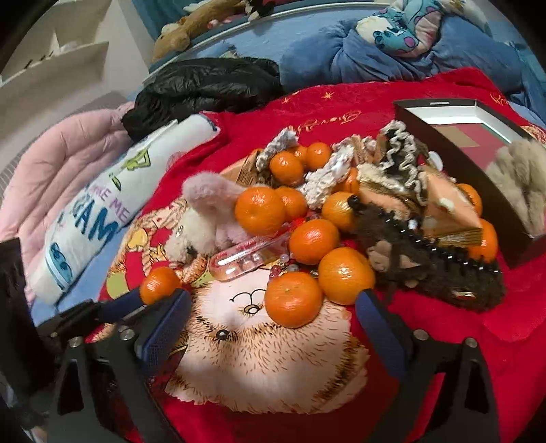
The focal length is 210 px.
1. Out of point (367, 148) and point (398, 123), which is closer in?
Point (398, 123)
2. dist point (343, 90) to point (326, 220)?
18.7 in
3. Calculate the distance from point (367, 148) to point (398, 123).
2.1 in
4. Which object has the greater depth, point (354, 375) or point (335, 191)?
Point (335, 191)
